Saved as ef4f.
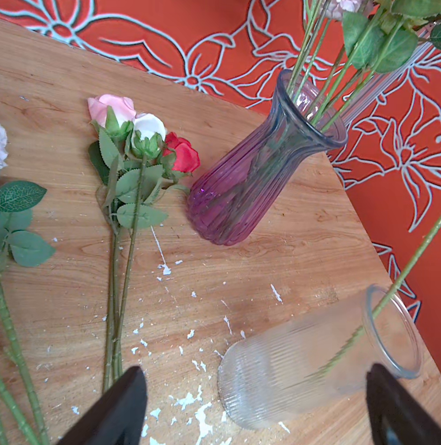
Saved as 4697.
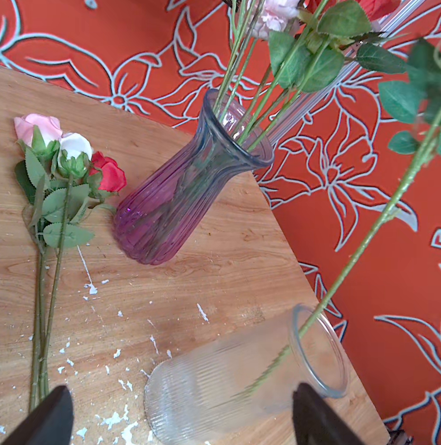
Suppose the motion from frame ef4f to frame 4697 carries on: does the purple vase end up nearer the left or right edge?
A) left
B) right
A)
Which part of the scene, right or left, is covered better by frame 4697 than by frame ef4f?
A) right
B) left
A)
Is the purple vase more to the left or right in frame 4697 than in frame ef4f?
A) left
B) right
A)
